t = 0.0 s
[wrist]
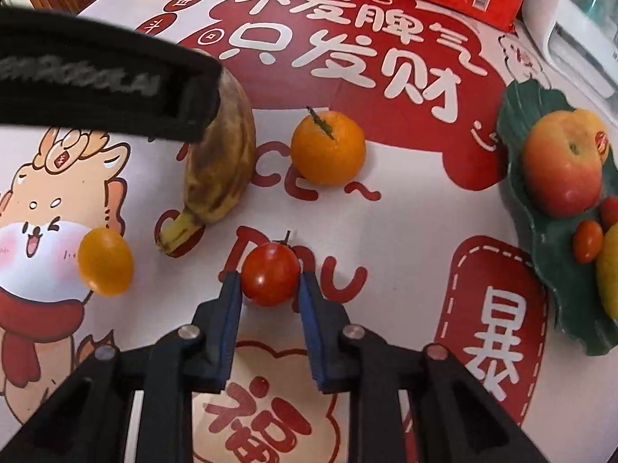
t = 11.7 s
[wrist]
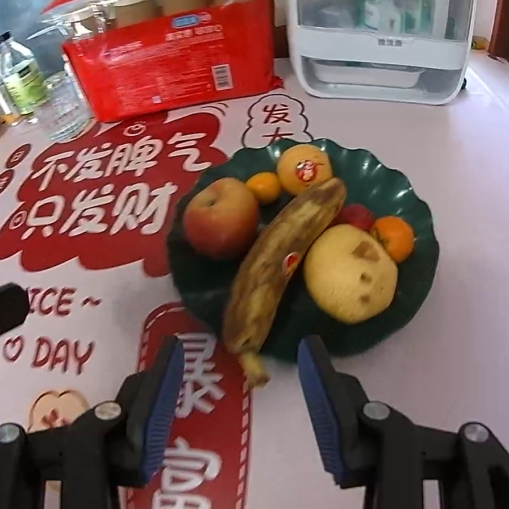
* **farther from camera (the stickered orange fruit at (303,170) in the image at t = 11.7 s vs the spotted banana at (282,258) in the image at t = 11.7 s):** the stickered orange fruit
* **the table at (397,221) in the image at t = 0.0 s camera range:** 14.0 cm
